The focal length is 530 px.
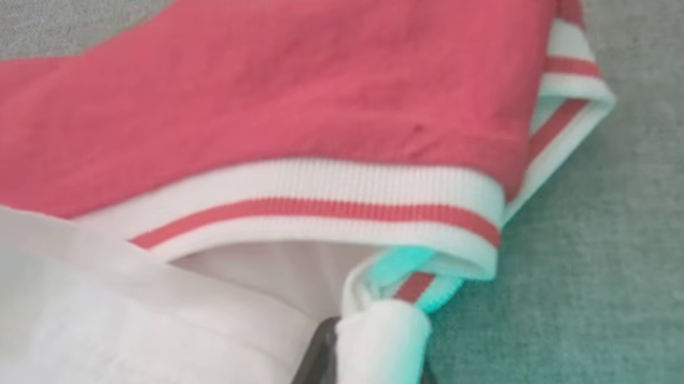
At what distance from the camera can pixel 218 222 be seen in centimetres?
9.9

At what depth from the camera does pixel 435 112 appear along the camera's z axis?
9.9 centimetres

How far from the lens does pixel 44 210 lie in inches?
4.67

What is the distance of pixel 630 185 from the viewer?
0.103m

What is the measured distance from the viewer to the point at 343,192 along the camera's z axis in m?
0.093

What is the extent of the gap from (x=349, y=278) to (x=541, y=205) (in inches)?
1.72

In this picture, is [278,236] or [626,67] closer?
[278,236]

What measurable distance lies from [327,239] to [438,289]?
2.1cm

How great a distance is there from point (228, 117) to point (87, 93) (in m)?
0.041

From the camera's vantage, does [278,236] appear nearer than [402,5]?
Yes

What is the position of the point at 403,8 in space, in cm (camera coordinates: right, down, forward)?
(1.2, -3.6, 11.4)

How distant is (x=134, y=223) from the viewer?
109 millimetres

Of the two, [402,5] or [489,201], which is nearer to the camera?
[489,201]

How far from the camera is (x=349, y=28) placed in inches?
4.53

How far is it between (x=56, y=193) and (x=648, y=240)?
12.3 cm

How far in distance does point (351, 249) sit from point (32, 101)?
94mm

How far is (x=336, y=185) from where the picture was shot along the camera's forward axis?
9.4 cm

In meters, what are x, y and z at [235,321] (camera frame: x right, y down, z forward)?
(-0.020, 0.023, 0.095)

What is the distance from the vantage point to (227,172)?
0.104 metres

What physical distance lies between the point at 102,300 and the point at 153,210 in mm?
20

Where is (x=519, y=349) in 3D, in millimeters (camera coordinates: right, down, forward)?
(32, 28, 92)
